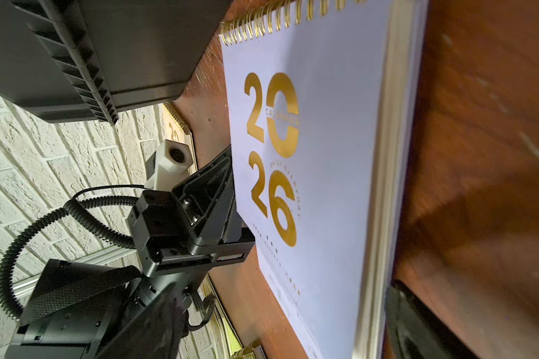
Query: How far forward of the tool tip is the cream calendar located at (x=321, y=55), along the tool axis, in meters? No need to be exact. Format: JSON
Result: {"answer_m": 0.04}
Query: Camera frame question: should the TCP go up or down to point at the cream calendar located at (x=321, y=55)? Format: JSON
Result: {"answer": "up"}
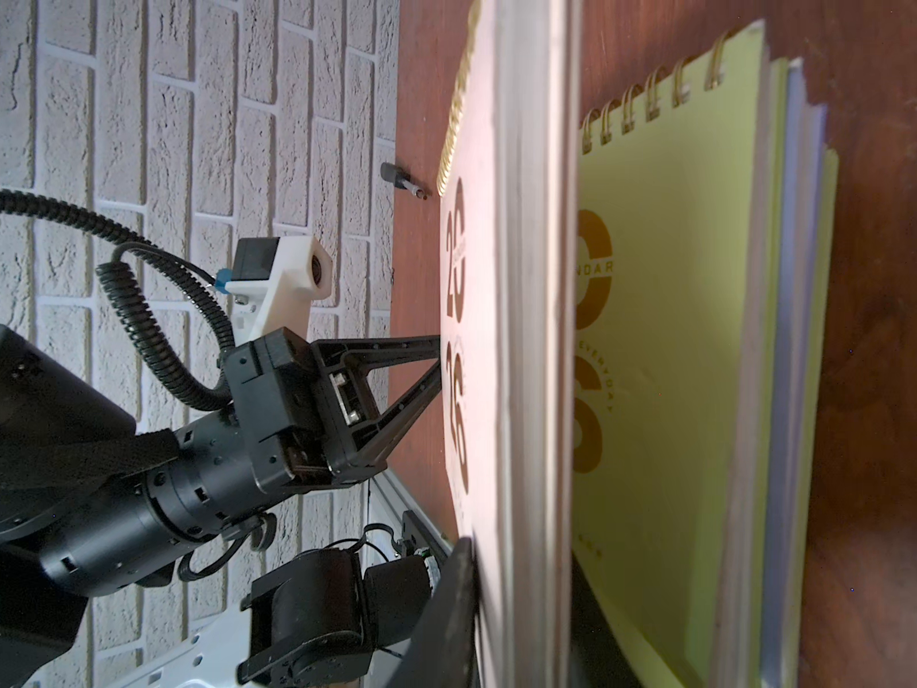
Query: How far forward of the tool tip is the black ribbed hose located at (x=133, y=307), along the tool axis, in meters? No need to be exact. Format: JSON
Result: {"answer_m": 0.08}
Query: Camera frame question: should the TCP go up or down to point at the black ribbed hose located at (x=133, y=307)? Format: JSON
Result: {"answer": "up"}
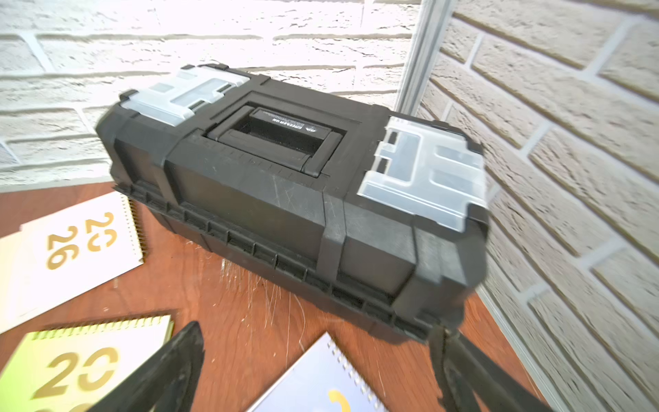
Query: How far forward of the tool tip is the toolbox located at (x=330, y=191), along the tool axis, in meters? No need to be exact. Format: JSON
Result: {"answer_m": 0.11}
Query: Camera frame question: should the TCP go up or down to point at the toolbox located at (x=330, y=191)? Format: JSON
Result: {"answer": "up"}
